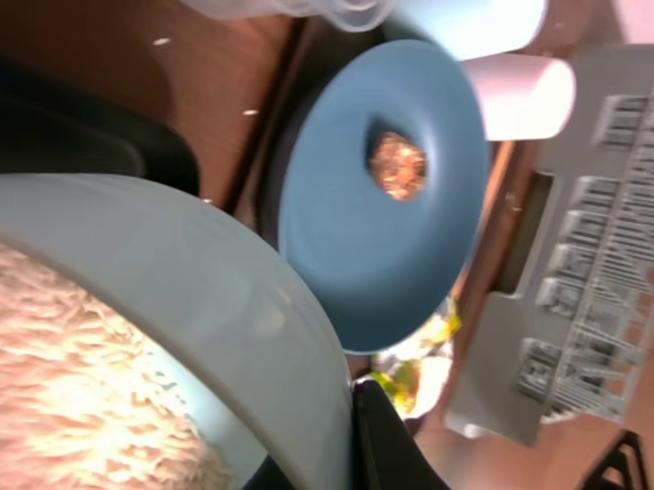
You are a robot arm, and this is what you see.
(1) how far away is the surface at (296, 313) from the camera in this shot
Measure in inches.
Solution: around 3.4 in
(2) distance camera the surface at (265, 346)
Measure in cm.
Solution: around 7.0 cm
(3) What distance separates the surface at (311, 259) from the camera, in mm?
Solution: around 303 mm
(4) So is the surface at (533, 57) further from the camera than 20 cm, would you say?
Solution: yes
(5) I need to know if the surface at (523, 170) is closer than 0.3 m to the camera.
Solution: no
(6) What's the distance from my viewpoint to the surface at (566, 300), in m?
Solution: around 0.462 m
